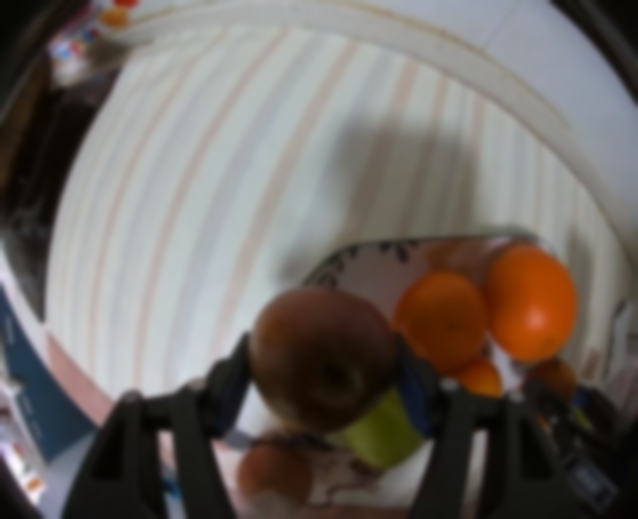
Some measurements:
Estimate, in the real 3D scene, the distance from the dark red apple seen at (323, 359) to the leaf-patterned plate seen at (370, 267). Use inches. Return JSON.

{"answer_in": 3.3}

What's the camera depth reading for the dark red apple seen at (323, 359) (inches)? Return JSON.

{"answer_in": 3.1}

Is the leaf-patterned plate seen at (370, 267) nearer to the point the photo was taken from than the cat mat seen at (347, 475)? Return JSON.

{"answer": true}

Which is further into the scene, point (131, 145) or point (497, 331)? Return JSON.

{"answer": "point (131, 145)"}

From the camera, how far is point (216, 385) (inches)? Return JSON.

{"answer_in": 3.0}

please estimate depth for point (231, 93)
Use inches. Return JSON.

{"answer_in": 6.8}

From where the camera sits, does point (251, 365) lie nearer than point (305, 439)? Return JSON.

{"answer": true}

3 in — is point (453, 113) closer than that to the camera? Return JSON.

{"answer": false}

